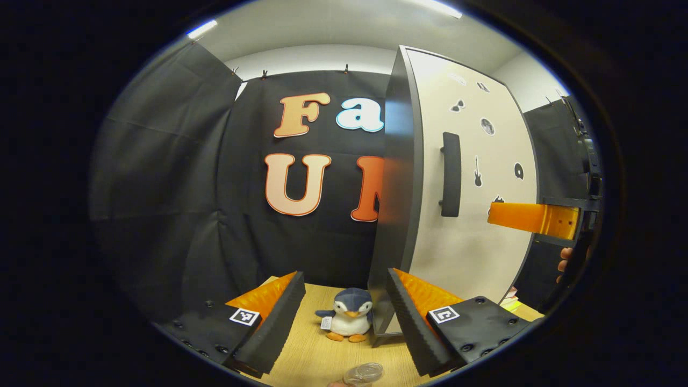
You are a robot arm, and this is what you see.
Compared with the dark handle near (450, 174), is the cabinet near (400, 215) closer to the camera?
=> no
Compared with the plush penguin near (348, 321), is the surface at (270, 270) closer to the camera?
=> no
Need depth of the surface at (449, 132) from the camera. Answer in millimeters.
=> 237
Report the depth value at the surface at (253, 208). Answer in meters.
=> 0.781
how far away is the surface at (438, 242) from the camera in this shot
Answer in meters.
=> 0.235
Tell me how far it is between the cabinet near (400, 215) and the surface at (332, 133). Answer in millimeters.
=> 615
